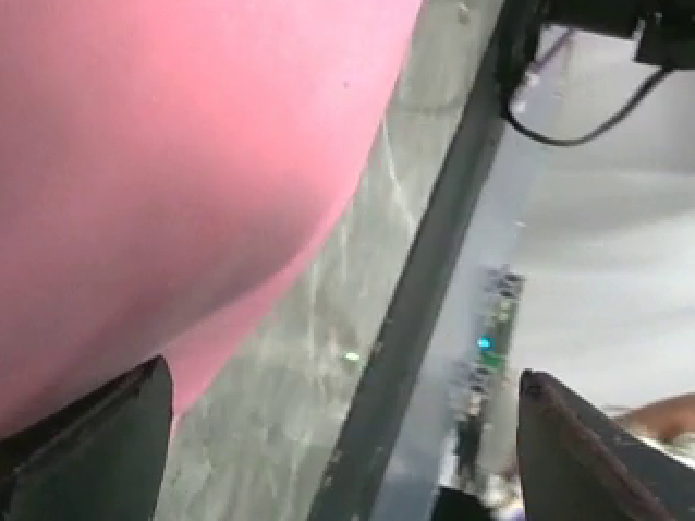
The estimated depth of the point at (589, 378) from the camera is 155.6 cm.
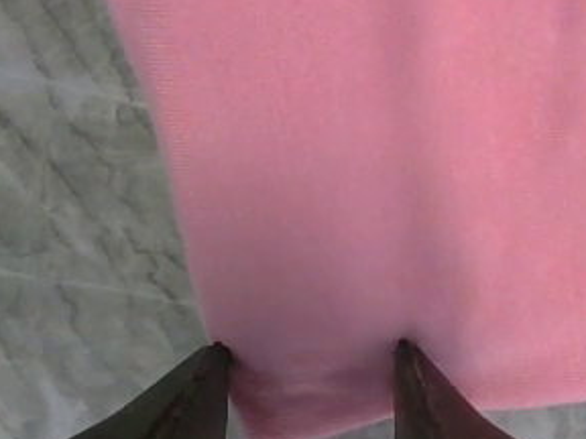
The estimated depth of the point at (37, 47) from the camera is 12.6 cm.
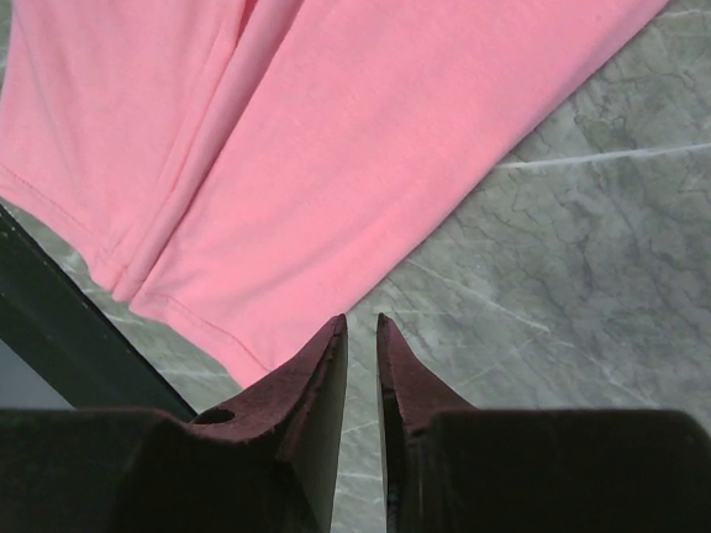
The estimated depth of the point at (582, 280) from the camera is 21.0 cm.
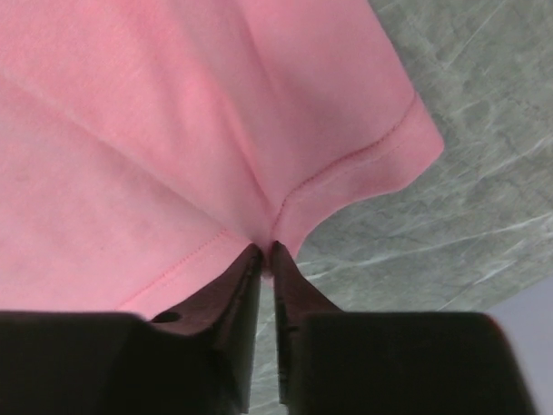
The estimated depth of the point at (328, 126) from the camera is 13.3 cm.
